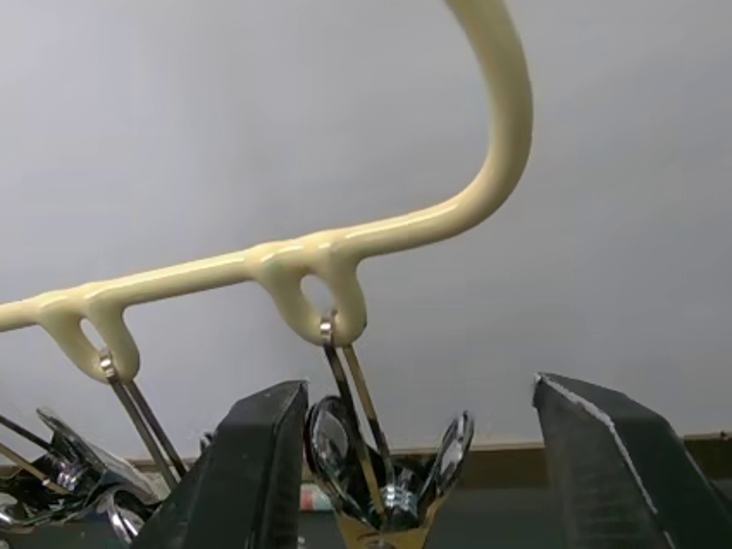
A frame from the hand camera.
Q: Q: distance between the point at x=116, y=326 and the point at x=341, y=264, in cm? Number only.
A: 5.6
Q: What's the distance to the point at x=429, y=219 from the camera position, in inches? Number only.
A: 5.0
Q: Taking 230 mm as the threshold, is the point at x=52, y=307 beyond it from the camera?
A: nope
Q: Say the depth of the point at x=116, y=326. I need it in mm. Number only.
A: 147
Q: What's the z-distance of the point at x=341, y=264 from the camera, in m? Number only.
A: 0.129
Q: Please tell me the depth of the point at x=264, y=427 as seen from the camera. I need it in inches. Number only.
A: 3.1
